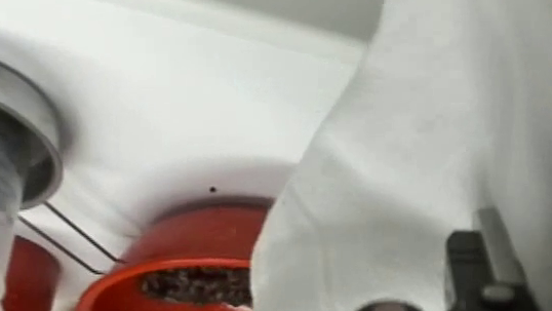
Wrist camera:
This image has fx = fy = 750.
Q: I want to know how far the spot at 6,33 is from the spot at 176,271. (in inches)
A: 7.7in
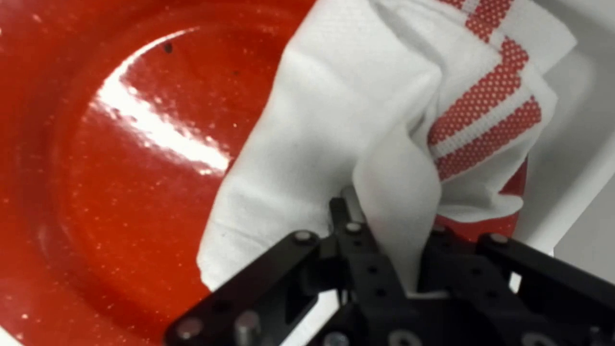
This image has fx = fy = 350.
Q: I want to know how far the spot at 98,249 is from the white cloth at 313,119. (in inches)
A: 5.7in
